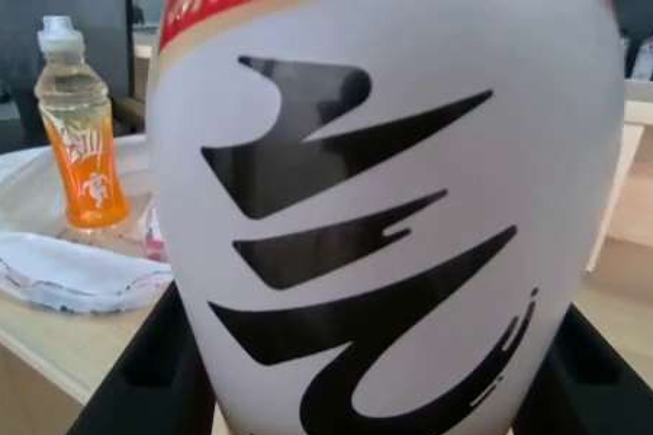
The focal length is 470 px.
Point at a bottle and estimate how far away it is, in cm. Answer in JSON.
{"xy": [71, 92], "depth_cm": 46.5}
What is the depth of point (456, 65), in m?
0.051
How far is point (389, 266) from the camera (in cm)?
6.0
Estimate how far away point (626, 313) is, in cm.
42.7
